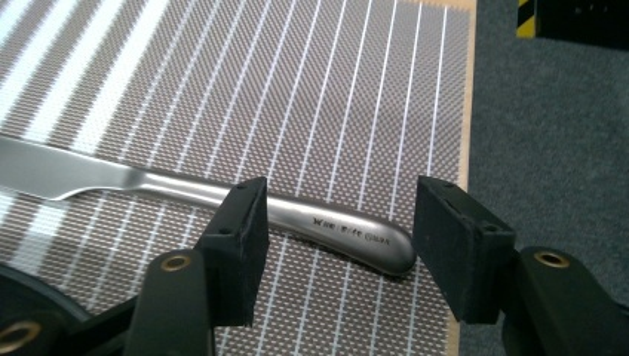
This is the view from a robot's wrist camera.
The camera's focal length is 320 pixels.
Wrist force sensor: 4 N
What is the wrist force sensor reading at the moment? It reads 4 N.
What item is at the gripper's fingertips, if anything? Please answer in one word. Knife
Camera-wise, pixel [312, 73] or the knife @ [184, 190], which is closer? The knife @ [184, 190]
How far is pixel [479, 137] from where the picture was taken? 874 mm
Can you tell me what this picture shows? A metal table knife lies on a grey-brown mat with white stripes, with the black fingers of a gripper around the end of its handle.
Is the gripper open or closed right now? The gripper is open.
